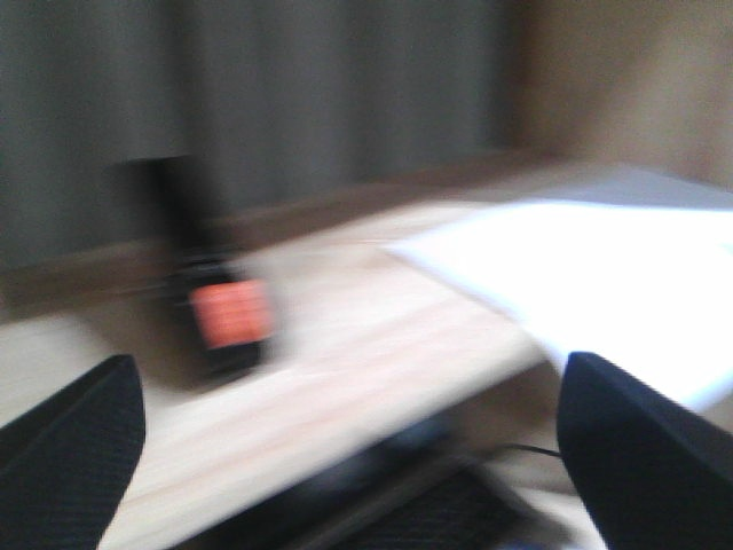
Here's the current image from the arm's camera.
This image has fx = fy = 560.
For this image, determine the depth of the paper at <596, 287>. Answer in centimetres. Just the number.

33.5

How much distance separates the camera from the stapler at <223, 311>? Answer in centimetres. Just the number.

28.0

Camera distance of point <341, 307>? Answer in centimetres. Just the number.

32.5

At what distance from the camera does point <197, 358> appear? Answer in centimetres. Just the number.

27.4

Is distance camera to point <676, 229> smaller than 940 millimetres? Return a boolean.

true

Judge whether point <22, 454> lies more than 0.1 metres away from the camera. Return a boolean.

false

